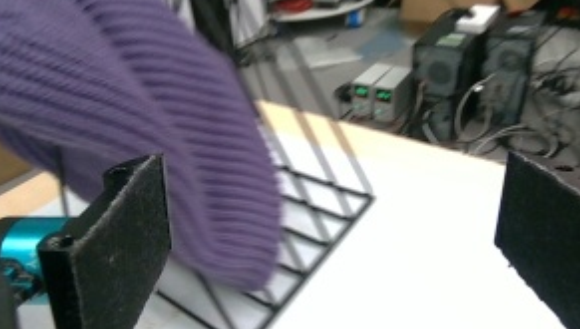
| the point at (144,204) depth | 0.088 m. |
| 3D distance between the point at (555,80) and the point at (343,190) | 1.775 m. |
| closer one (the point at (461,104), the point at (555,80)) | The point at (461,104). |
| sensor-to-point at (343,190) distance | 0.363 m. |
| the point at (549,224) distance to camera | 0.088 m. |
| the point at (260,254) z-depth | 0.242 m. |
